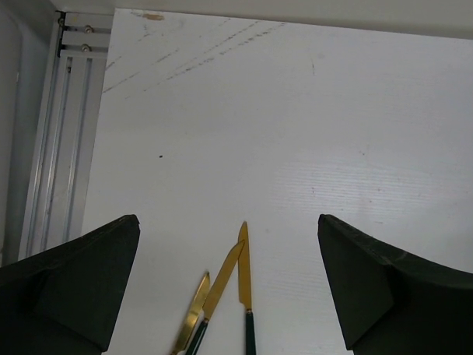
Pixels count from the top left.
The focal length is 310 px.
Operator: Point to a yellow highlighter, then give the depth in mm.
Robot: This image doesn't seem to have a yellow highlighter in it.
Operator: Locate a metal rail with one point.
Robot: (56, 145)
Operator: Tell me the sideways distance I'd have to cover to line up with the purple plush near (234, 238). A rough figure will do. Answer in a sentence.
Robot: The camera can't see the purple plush from here.
